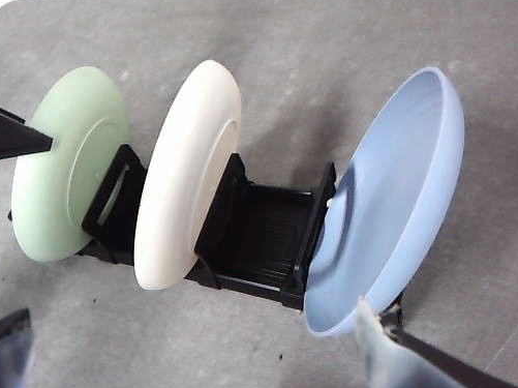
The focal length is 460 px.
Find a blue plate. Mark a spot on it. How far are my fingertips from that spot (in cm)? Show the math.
Where the fingertips would meet: pixel (199, 322), depth ≈ 13.4 cm
Blue plate: pixel (390, 203), depth ≈ 35.3 cm
Ahead = object depth − fingertip depth = 35.3 − 13.4 = 21.9 cm
Right of the fingertips ≈ 14.4 cm
Down from the fingertips ≈ -4.8 cm
Straight-line distance = √(ahead² + right² + down²) = √(21.9² + 14.4² + (-4.8)²) = 26.6 cm
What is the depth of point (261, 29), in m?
0.619
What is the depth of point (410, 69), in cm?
49.6
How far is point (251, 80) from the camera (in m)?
0.582
